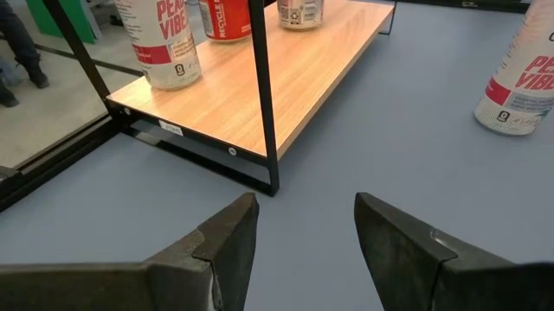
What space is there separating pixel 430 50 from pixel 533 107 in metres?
0.22

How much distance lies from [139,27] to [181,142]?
0.12 meters

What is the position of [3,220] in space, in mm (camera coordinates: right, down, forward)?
(-233, 53, 235)

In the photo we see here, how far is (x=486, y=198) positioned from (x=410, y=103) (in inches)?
5.75

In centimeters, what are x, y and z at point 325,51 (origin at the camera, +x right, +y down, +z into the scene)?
(5.3, -12.6, 32.8)

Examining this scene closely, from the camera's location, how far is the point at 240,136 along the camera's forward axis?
222 millimetres

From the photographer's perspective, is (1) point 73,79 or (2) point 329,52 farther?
(1) point 73,79

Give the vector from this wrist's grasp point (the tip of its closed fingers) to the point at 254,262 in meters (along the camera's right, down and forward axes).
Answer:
(-0.028, 0.055, 0.089)

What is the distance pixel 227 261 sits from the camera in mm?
68

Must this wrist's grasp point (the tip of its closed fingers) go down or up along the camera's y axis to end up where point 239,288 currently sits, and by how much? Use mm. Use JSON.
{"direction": "down", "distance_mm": 18}

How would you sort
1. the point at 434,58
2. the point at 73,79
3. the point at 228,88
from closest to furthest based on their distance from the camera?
the point at 228,88 < the point at 434,58 < the point at 73,79

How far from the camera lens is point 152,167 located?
277mm

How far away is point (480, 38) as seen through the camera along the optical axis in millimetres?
464

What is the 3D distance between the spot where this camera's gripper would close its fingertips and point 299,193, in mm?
133

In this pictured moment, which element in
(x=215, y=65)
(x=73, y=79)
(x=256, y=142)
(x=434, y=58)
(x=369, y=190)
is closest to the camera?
(x=256, y=142)

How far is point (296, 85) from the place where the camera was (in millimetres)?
274

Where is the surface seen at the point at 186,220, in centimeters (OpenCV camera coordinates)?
(-7.6, 5.1, 22.8)

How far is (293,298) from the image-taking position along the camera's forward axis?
179mm

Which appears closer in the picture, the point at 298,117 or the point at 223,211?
the point at 223,211

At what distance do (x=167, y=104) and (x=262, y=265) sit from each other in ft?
0.56

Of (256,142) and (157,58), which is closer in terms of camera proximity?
(256,142)

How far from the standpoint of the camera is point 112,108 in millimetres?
305

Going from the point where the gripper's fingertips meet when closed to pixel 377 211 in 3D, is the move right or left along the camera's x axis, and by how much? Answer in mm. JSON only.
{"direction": "right", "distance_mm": 20}

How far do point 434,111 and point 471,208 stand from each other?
0.14 m

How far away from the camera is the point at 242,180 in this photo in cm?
25.6

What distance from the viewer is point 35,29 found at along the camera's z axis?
2915 mm

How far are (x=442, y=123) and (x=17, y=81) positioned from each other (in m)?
2.95
